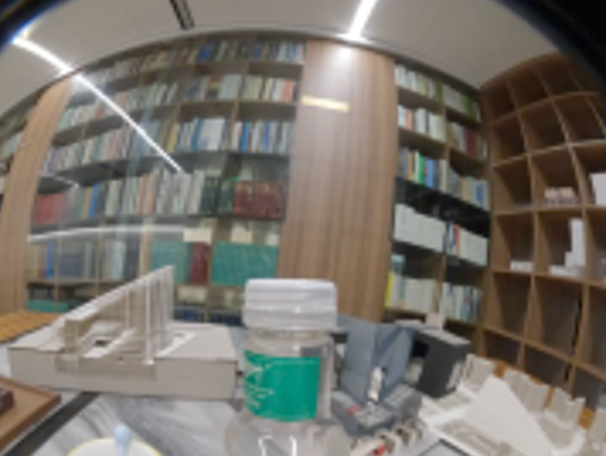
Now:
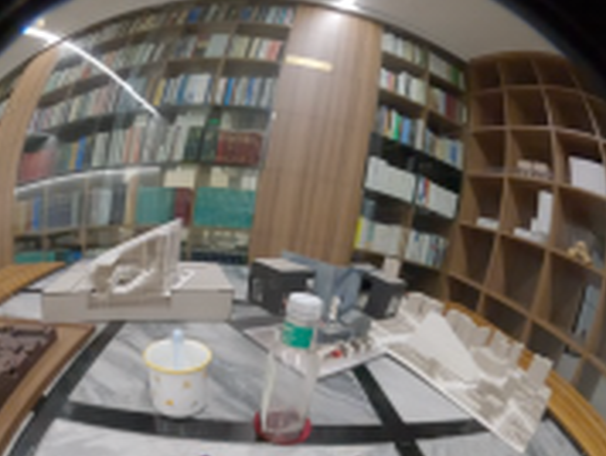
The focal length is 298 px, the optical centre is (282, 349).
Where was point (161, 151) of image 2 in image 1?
[176, 202]
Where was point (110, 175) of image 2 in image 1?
[124, 226]
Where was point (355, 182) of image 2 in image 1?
[383, 233]
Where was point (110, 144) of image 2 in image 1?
[124, 192]
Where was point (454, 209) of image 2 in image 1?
[485, 255]
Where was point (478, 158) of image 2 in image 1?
[504, 195]
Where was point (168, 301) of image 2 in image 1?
[152, 371]
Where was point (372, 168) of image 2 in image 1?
[399, 217]
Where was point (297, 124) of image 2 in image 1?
[318, 171]
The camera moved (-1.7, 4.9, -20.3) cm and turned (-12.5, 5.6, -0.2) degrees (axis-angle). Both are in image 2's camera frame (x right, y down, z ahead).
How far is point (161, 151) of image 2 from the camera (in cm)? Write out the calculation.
Match in image 1: (176, 202)
Lens distortion: too large to triangulate
Depth ~ 165.1 cm
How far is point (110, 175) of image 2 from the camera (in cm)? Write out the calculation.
Match in image 1: (124, 226)
Lens distortion: too large to triangulate
Depth ~ 165.9 cm
